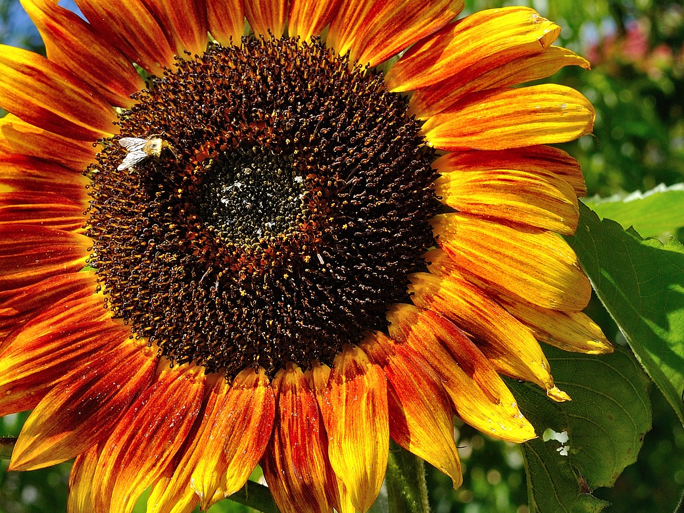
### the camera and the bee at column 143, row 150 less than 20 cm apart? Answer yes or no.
No

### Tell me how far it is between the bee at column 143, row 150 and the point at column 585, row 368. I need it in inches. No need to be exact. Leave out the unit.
4

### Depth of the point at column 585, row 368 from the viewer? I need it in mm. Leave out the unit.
283

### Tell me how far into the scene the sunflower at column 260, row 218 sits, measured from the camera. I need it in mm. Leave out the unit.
318

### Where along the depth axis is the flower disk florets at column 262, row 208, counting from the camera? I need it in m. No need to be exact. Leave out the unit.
0.32

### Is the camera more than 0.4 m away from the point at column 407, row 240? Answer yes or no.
No

